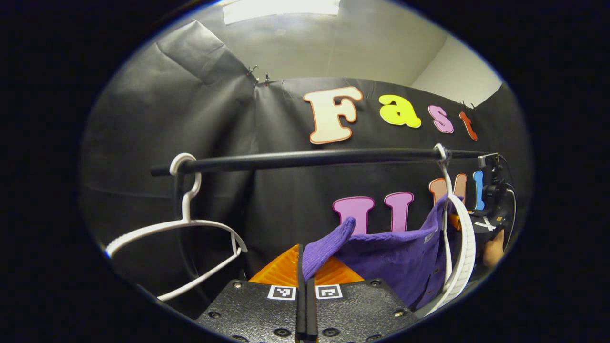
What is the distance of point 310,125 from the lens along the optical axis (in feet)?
1.989

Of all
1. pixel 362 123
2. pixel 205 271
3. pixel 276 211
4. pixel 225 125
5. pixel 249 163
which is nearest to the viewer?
pixel 249 163

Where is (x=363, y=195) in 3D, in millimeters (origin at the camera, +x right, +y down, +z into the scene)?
(212, 86, 509)

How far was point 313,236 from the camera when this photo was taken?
0.478 metres

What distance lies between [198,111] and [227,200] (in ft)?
0.967

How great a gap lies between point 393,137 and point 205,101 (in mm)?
703

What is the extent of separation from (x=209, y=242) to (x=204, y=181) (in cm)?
18.4

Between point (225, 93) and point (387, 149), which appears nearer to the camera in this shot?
point (387, 149)

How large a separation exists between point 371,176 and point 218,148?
0.519m

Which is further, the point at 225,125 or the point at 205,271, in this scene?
the point at 225,125

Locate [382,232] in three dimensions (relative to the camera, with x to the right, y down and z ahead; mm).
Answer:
(287, 243, 469)

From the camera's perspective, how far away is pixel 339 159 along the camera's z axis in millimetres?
152

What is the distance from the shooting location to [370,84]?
2.186 ft

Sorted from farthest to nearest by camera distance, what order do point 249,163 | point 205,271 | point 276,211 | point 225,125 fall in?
1. point 276,211
2. point 225,125
3. point 205,271
4. point 249,163

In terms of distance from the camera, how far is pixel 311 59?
139.4cm

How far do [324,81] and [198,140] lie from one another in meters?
0.736

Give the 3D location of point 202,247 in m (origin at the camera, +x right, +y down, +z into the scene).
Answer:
(-0.255, 0.209, 0.274)

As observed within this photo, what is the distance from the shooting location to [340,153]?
0.151 metres

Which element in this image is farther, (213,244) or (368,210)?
(368,210)

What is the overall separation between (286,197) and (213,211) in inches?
9.89

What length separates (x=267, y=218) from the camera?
0.479 meters

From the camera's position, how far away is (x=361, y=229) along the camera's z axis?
0.479 metres

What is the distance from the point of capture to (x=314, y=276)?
0.082 meters
